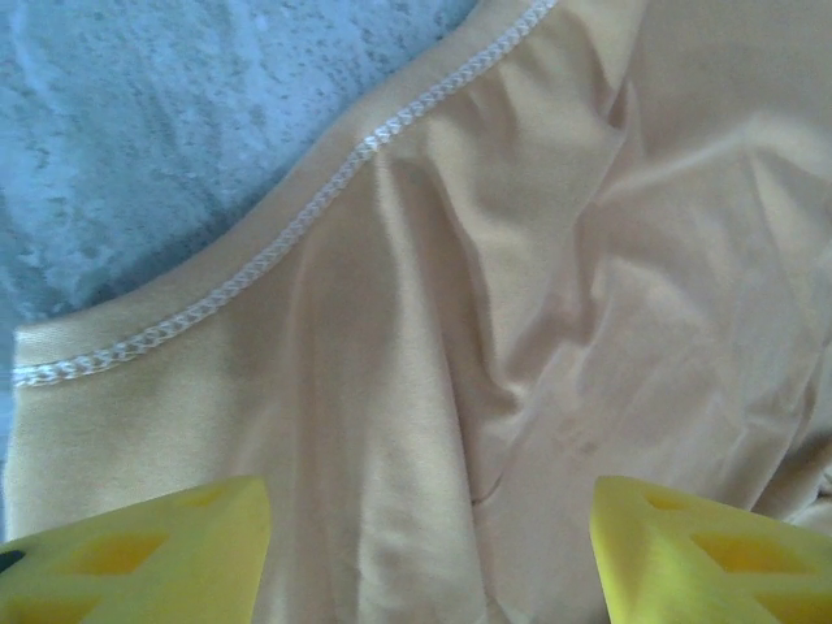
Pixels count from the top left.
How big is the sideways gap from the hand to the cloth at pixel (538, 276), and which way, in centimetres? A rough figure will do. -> 3 right
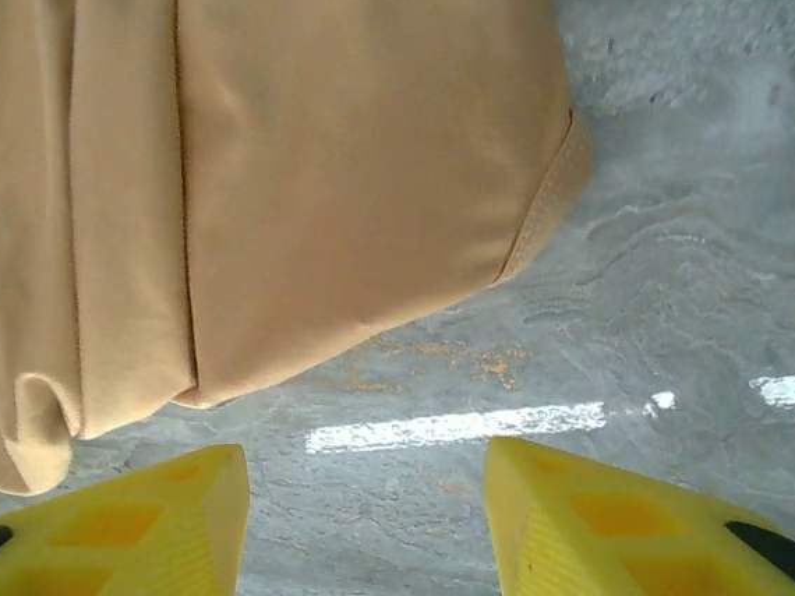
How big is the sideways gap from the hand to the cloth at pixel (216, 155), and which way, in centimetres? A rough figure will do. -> 4 left
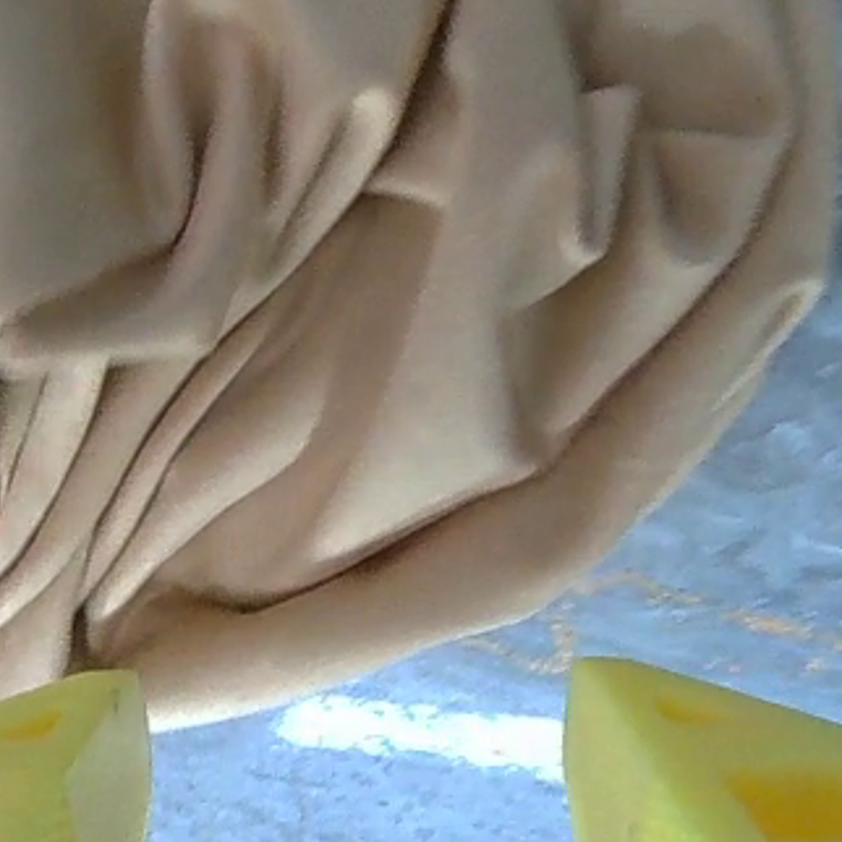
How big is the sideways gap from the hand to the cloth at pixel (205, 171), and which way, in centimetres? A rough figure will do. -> 2 left
